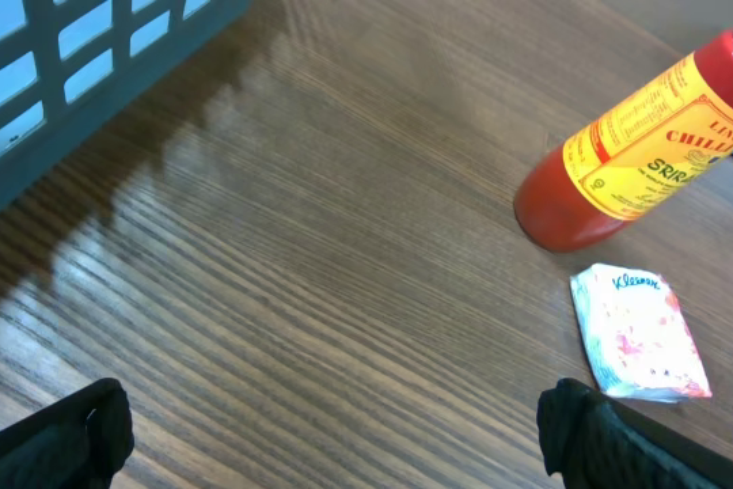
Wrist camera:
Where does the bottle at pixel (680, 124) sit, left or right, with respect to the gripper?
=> Right, that's it.
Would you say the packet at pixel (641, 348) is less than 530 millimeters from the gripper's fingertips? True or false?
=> true
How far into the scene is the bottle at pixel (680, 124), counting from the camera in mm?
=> About 198 millimeters.
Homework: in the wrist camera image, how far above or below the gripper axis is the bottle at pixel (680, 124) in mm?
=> Around 35 millimeters up, I think.
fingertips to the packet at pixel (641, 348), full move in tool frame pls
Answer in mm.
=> The gripper should go 162 millimeters right, 81 millimeters down and 117 millimeters forward.
